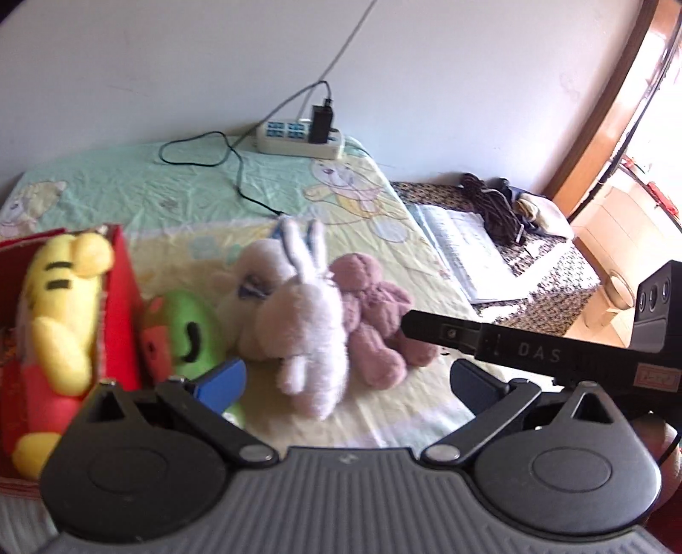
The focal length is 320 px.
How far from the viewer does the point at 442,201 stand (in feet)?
2.781

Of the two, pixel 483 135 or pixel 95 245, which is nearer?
pixel 95 245

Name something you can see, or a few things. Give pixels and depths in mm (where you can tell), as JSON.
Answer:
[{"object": "green plush", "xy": [188, 333], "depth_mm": 192}, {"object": "pink bear", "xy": [375, 315], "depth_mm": 321}, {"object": "white rabbit", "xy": [307, 324], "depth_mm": 236}, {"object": "red box", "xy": [122, 298], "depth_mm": 193}, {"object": "yellow tiger plush", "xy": [60, 307]}]

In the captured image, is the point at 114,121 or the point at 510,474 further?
the point at 114,121

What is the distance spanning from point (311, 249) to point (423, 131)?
0.641 m

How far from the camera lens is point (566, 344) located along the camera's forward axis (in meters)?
0.112

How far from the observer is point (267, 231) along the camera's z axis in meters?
0.415

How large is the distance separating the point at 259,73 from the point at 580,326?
7.393 feet

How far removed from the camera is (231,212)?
0.423 metres

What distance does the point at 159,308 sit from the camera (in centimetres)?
21.6

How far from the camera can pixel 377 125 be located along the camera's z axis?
68.7 centimetres

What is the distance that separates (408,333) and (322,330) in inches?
3.16

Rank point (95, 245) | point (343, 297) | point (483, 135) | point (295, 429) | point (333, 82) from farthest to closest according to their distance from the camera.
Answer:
point (483, 135), point (333, 82), point (343, 297), point (295, 429), point (95, 245)

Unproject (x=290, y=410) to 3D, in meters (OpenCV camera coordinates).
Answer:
(-0.056, 0.118, 0.274)

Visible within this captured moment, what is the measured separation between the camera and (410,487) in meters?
0.050

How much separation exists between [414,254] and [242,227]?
0.250 m

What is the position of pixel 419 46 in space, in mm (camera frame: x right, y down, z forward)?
(150, -519, 542)

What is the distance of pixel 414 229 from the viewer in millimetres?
507
